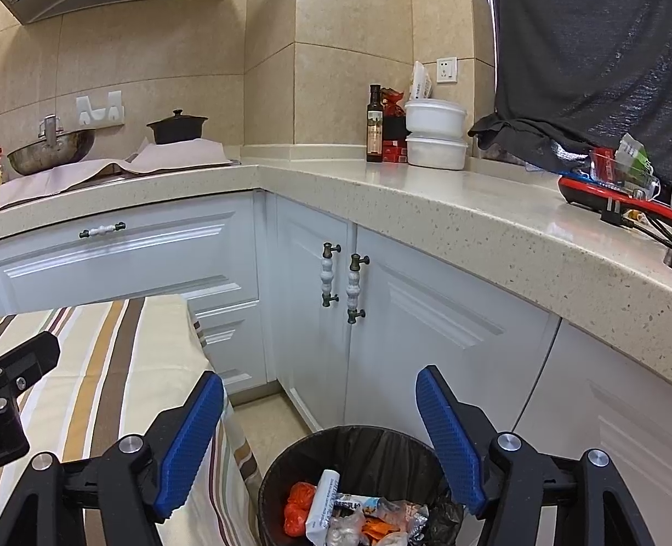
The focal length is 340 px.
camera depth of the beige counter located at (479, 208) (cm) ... 31.0
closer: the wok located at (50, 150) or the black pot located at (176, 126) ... wok
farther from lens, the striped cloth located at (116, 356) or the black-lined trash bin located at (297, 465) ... black-lined trash bin
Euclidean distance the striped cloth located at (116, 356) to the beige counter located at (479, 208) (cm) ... 45.0
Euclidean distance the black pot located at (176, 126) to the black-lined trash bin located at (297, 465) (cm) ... 94.9
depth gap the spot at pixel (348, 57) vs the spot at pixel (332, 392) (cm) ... 17.4
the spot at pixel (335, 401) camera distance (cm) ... 71.1
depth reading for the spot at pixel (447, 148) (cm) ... 82.3
